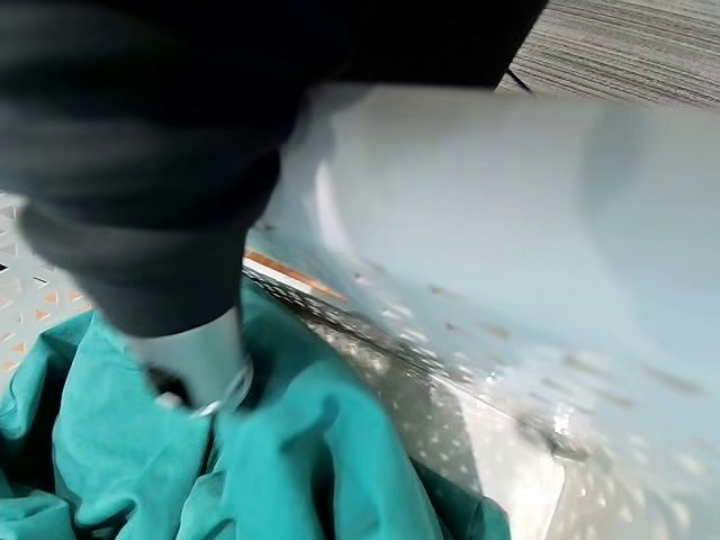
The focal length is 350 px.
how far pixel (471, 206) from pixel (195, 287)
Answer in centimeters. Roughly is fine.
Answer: 5 centimeters
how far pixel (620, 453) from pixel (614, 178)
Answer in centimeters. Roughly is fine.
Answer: 12 centimeters
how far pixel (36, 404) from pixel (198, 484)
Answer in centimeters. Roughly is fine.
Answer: 10 centimeters
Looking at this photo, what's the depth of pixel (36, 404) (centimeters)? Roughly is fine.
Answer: 16 centimeters
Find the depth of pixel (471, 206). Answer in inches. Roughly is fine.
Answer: 2 inches
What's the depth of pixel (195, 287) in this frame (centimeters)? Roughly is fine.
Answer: 7 centimeters
